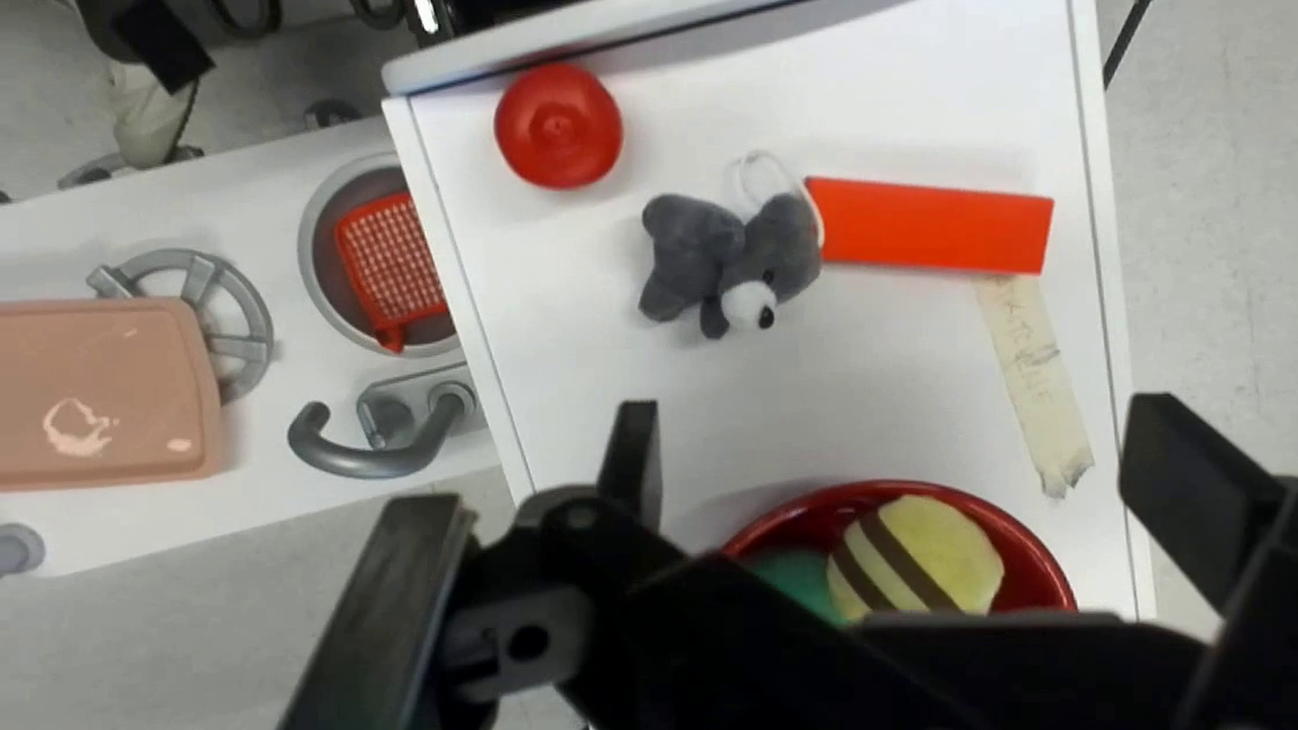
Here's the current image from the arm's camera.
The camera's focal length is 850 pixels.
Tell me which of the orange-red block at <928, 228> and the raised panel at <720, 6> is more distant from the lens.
the orange-red block

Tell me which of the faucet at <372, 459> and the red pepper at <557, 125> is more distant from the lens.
the faucet

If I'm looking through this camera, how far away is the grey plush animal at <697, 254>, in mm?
292mm

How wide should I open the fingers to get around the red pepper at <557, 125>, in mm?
38mm

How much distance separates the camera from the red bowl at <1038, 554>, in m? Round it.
0.31m

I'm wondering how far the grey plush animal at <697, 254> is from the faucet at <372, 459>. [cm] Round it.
37cm

